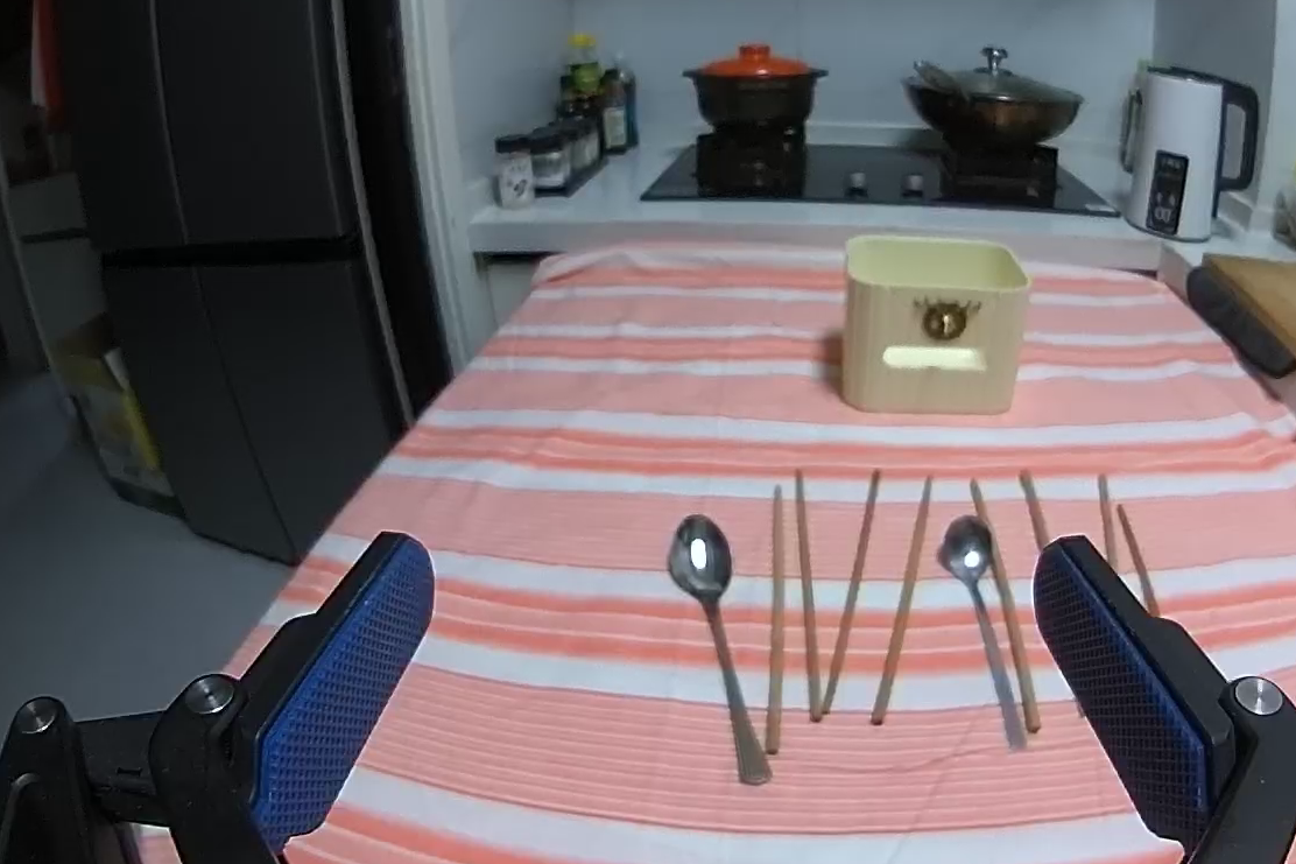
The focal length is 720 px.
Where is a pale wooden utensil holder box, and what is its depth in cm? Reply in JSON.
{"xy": [932, 308], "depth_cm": 58.4}
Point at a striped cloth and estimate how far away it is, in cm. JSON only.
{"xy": [544, 856], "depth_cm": 27.1}
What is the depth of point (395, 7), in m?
0.83
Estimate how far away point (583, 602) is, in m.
0.44
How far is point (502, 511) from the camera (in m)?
0.52
